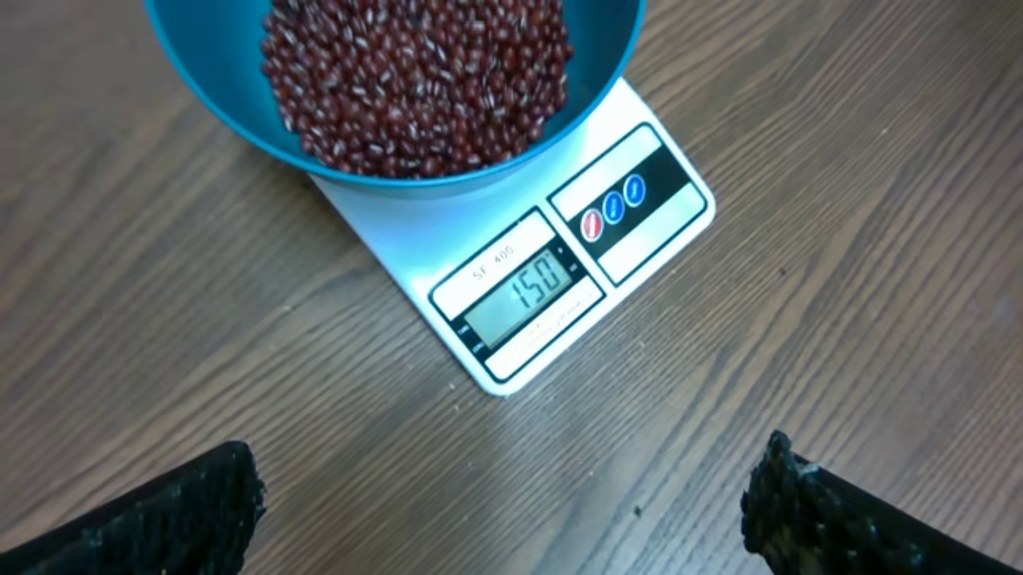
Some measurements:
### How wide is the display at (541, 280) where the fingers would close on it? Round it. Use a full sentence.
The real width of the display at (541, 280) is roughly 2 centimeters.

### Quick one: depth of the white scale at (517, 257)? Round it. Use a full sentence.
The z-distance from the camera to the white scale at (517, 257) is 25 centimeters.

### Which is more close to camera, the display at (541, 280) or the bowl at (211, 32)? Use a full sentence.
Looking at the display at (541, 280) and the bowl at (211, 32), what sits nearer the lens is the bowl.

